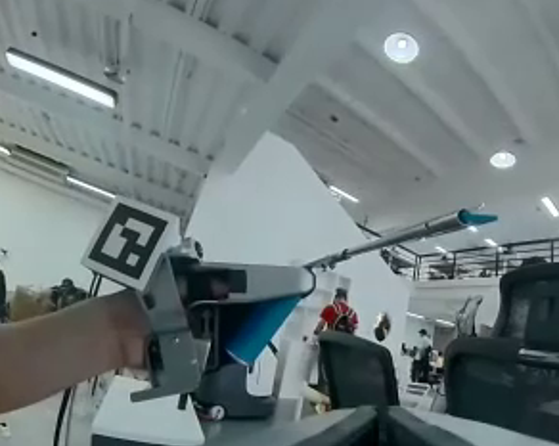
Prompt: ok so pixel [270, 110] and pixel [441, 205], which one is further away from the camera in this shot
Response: pixel [441, 205]

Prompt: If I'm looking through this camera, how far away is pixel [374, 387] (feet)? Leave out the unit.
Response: 2.3

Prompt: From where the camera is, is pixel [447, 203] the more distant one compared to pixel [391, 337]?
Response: yes

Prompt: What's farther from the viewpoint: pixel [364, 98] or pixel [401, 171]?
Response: pixel [401, 171]

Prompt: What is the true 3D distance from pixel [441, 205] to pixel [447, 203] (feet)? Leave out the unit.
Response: 0.5

